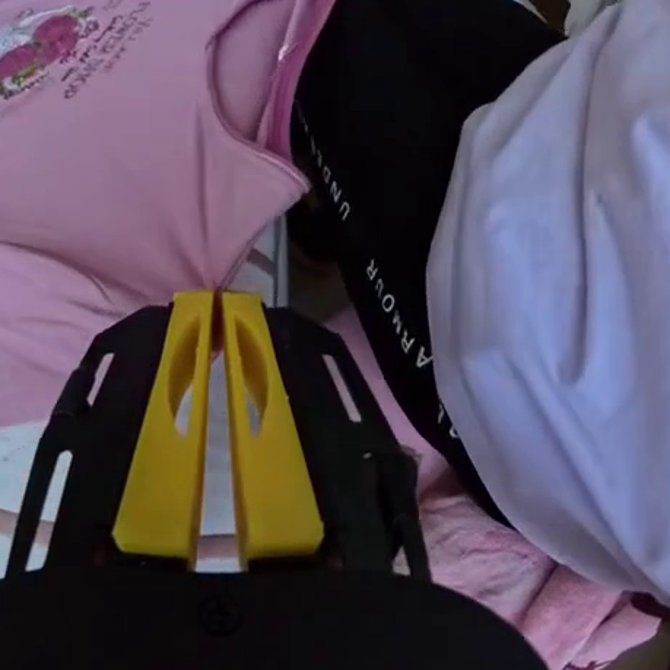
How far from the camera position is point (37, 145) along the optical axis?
23.2cm

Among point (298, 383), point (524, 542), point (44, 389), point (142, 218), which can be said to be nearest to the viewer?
point (298, 383)

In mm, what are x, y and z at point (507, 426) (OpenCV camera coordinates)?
(96, 50, 221)

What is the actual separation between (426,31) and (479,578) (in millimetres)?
502

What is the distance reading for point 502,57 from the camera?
0.353 metres

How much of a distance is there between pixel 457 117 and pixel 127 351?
327 mm

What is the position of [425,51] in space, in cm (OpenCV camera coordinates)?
(10.8, -26.9, 35.2)

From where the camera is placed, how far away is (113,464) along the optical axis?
0.067 m

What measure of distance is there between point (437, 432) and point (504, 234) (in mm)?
155

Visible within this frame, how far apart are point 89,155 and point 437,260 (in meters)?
0.250

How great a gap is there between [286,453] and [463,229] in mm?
202

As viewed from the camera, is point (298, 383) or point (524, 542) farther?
point (524, 542)

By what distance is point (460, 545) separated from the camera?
1.050ft

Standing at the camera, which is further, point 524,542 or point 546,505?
point 524,542

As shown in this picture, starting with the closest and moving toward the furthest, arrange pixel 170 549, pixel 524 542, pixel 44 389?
pixel 170 549 → pixel 44 389 → pixel 524 542

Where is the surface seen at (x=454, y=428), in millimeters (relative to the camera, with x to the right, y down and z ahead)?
(77, 58, 259)

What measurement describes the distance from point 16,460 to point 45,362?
6.0cm

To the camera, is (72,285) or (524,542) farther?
(524,542)

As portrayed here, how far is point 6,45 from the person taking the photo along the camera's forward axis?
27.0 cm

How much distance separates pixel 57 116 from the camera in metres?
0.244

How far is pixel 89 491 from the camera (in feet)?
0.201

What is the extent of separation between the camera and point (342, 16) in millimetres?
355

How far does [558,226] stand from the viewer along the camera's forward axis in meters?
0.196
